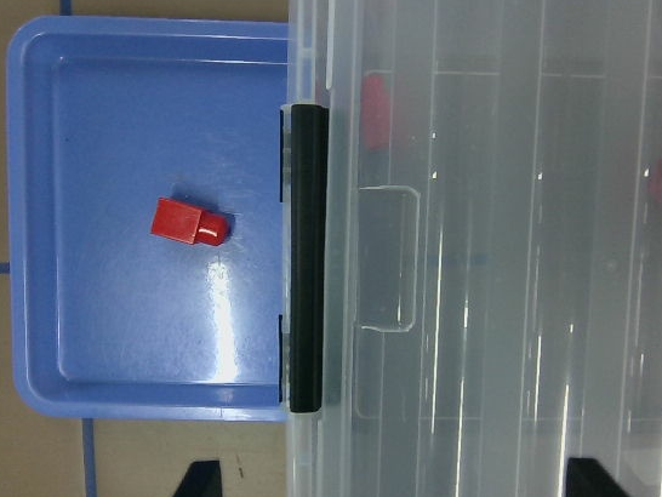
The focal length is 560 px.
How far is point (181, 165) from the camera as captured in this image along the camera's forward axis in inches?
19.64

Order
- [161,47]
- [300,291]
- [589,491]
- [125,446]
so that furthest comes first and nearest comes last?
[125,446] > [161,47] > [300,291] > [589,491]

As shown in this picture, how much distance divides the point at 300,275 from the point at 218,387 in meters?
0.229

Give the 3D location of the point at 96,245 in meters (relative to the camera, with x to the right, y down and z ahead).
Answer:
(-0.207, -0.003, 0.504)

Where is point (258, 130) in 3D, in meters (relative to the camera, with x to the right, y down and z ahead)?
(-0.063, -0.103, 0.495)

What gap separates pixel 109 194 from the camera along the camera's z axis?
0.502 metres

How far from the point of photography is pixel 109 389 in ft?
1.659

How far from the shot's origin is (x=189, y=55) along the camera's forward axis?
1.593 feet

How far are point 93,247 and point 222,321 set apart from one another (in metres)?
0.130

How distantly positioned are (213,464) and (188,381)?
1.274 ft

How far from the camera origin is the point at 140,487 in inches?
20.44

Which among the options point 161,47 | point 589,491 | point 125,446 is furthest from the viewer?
point 125,446

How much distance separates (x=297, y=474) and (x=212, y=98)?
31.9 cm

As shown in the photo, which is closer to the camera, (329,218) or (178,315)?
(329,218)

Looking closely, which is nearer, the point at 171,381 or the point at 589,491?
the point at 589,491

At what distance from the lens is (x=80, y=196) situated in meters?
0.502

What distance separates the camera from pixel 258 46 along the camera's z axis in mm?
472

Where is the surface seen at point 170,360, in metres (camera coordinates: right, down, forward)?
(-0.144, 0.101, 0.509)

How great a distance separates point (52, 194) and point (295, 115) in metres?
0.287

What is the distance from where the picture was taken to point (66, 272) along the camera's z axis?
50.6 centimetres

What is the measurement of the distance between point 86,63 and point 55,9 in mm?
54

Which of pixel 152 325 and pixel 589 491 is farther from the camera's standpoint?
pixel 152 325

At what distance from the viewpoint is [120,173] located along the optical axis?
0.500m
